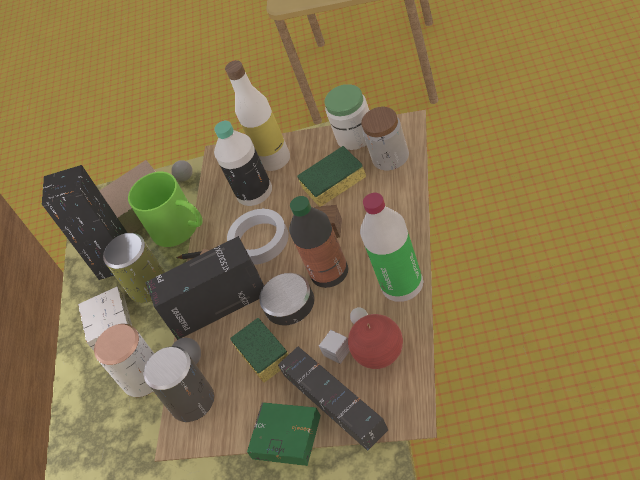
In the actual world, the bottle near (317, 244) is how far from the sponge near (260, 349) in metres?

about 0.2 m

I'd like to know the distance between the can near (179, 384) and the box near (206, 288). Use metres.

about 0.2 m

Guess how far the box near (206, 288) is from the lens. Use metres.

about 1.5 m

